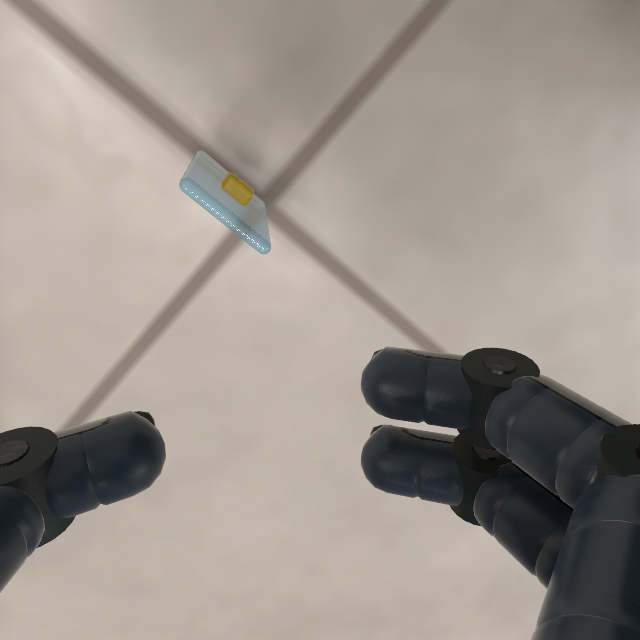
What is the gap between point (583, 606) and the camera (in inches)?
2.04

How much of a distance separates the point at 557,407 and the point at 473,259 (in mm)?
238

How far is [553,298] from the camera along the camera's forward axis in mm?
325

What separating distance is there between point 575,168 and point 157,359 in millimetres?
265

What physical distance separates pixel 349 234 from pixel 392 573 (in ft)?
0.955

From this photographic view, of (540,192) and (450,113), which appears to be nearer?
(450,113)

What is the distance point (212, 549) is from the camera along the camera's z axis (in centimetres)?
38.4

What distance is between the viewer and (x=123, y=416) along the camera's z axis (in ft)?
0.323

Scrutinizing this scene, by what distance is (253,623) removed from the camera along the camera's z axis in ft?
1.403

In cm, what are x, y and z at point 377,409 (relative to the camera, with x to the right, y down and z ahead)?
(1.1, 1.7, 9.7)

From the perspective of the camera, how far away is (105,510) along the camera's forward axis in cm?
35.5

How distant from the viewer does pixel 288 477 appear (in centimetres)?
36.2

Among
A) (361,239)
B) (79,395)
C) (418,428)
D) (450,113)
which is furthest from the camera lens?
(418,428)

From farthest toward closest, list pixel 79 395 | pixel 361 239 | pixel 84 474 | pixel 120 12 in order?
1. pixel 79 395
2. pixel 361 239
3. pixel 120 12
4. pixel 84 474

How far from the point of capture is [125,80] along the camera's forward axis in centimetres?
24.2

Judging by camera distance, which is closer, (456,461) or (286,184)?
(456,461)

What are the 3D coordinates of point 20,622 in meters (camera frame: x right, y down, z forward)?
(-0.228, 0.230, 0.392)

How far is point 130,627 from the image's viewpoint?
411 mm

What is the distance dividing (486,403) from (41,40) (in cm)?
25.1

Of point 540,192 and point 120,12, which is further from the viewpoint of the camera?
point 540,192

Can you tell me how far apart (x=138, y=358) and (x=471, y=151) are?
0.223m

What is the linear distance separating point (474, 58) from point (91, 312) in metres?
0.244

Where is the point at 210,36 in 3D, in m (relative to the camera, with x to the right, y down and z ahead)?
(-0.051, -0.131, 0.238)
